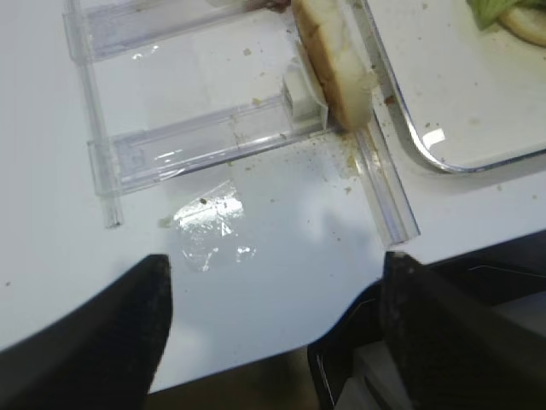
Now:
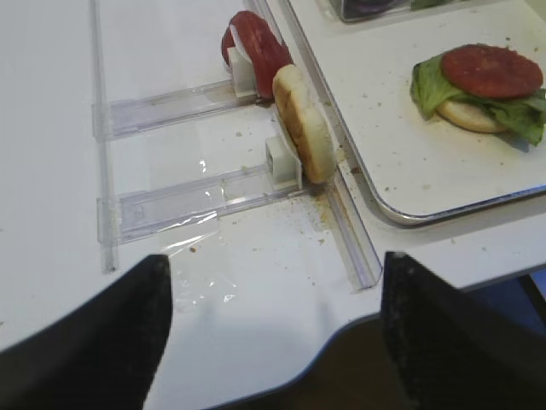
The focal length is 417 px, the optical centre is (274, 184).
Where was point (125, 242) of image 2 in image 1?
[127, 192]
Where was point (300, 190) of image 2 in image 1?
[324, 129]
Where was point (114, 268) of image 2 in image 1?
[119, 223]
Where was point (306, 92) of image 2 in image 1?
[340, 23]
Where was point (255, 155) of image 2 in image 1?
[269, 80]
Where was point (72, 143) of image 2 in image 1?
[47, 66]
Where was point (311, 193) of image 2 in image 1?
[337, 131]
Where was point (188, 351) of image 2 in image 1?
[208, 313]
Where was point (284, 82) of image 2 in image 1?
[310, 8]
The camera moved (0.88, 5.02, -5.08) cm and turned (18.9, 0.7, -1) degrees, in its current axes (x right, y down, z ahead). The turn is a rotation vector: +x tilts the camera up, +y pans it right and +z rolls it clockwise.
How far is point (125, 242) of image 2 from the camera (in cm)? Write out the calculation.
Same point in image 1: (127, 192)
Lens distortion: small
With the camera's turn undone = (127, 192) rotated by (-18.9, -0.7, 1) degrees = (110, 333)
Disparity in y = 333 - 242 = 91 px
Pixels from centre = 333 - 184 = 149 px
Depth = (focal length · move down - pixels from centre · move ahead) / disparity = (417 · 5.02 - 149 · (-5.08)) / 91 = (2093.34 - (-756.92)) / 91 = 2850.26 / 91 = 31.3 cm
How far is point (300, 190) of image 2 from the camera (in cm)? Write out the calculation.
Same point in image 1: (324, 129)
Lens distortion: small
With the camera's turn undone = (324, 129) rotated by (-18.9, -0.7, 1) degrees = (319, 269)
Disparity in y = 269 - 190 = 79 px
Pixels from centre = 269 - 184 = 85 px
Depth = (focal length · move down - pixels from centre · move ahead) / disparity = (417 · 5.02 - 85 · (-5.08)) / 79 = (2093.34 - (-431.8)) / 79 = 2525.14 / 79 = 32.0 cm
